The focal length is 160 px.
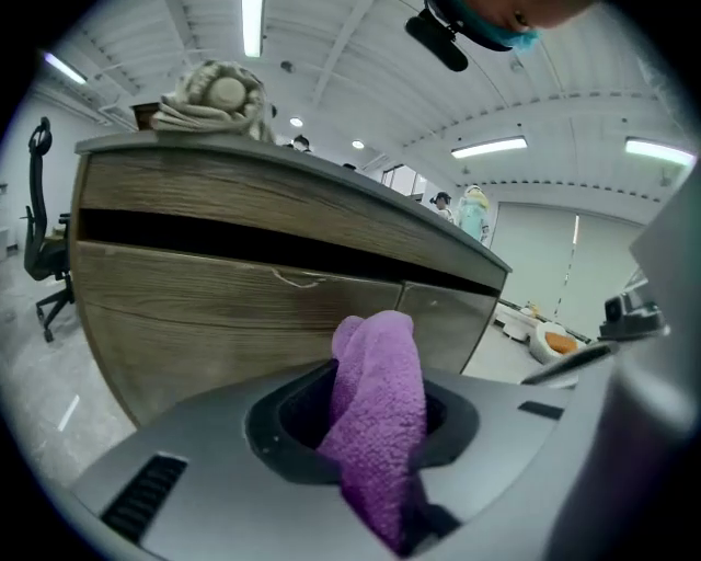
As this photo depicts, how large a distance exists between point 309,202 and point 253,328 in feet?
0.406

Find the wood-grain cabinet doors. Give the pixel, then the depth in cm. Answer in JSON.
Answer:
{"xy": [253, 319], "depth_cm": 13.5}

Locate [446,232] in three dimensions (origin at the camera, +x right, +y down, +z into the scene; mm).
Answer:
(125, -65, 203)

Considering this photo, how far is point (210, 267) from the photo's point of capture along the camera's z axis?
10.8cm

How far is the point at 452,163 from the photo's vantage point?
8.844 ft

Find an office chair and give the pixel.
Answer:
(38, 236)

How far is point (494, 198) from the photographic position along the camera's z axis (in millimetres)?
2840

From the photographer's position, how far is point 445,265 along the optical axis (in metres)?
0.222

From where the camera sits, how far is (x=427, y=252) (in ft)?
0.652

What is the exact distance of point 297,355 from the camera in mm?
166

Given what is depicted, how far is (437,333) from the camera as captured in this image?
278mm

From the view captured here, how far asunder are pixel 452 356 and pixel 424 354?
13.9cm

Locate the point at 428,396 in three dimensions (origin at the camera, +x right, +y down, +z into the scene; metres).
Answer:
(0.034, 0.053, 0.063)

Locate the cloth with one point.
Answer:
(378, 411)

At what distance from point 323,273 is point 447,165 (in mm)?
4176

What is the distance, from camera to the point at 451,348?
0.331 metres

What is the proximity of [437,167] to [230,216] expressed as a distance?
4.316m

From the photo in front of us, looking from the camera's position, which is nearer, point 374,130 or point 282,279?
point 282,279

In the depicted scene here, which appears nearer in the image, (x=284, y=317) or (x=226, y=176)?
(x=226, y=176)
